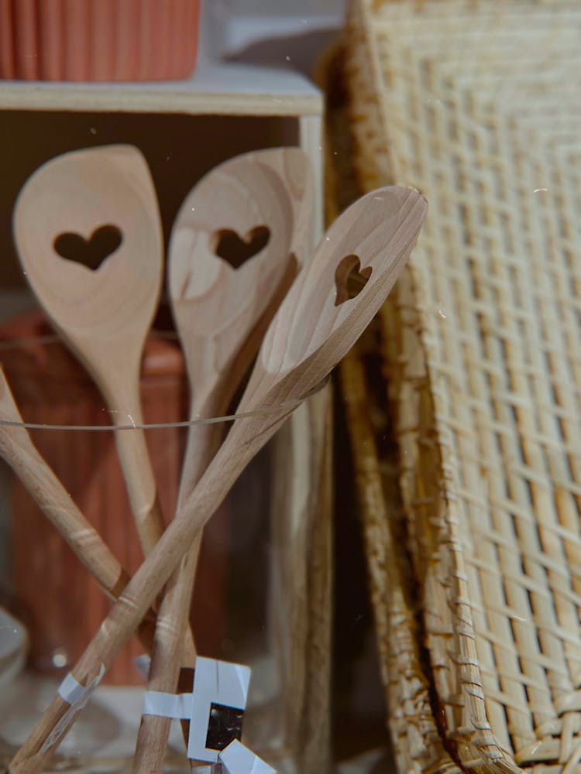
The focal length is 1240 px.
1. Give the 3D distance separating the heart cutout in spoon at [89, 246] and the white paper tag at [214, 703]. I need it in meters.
In the real scene, the heart cutout in spoon at [89, 246] and the white paper tag at [214, 703] are separated by 0.207 meters, point to point.
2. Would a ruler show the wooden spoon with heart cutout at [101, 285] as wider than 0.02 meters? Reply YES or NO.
YES
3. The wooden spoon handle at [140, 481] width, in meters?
In reality, the wooden spoon handle at [140, 481] is 0.011 meters wide.
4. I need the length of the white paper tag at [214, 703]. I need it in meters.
The real-world length of the white paper tag at [214, 703] comes to approximately 0.038 meters.
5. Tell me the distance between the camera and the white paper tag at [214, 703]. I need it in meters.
Judging by eye, the white paper tag at [214, 703] is 0.470 meters from the camera.
